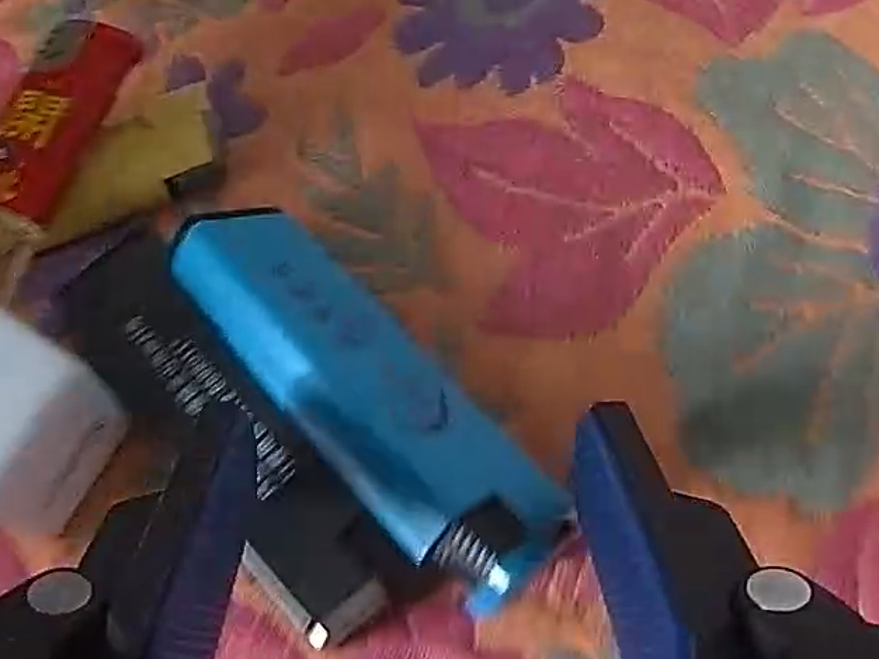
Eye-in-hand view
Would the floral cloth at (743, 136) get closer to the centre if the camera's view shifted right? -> Yes
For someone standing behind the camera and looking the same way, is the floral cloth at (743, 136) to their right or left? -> Right
